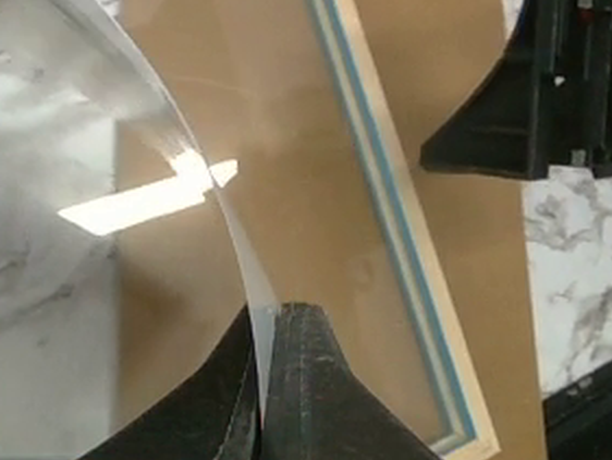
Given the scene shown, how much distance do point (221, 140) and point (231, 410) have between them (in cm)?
41.4

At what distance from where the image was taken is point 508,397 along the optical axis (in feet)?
1.889

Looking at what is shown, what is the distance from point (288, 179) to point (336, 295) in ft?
0.248

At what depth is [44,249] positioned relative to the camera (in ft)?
1.429

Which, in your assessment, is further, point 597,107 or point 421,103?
point 421,103

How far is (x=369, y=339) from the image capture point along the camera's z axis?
0.527m

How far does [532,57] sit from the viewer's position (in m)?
0.422

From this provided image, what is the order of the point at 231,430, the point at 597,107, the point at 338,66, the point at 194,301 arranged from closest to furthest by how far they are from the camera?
the point at 231,430
the point at 597,107
the point at 194,301
the point at 338,66

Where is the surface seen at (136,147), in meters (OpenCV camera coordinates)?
(-0.094, -0.046, 0.472)

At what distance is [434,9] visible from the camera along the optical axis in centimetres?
61.3

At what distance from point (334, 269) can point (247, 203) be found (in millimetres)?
69

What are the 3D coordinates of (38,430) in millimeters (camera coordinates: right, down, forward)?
(-130, 97, 417)

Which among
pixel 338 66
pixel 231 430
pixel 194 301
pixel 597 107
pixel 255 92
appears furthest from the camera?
pixel 338 66

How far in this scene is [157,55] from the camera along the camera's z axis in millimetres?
489

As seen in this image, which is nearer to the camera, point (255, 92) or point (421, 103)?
point (255, 92)

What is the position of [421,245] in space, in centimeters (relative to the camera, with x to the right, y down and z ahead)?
(7.3, 1.0, 53.7)

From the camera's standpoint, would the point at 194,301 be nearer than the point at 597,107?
No

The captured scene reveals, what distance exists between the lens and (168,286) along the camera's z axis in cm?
46.6

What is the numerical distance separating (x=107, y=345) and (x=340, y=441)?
14.74 inches

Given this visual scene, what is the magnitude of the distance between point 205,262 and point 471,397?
0.187 m

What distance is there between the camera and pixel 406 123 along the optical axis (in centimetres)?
57.8

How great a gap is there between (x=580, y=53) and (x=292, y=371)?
1.176 ft

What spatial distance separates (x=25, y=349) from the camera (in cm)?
42.1
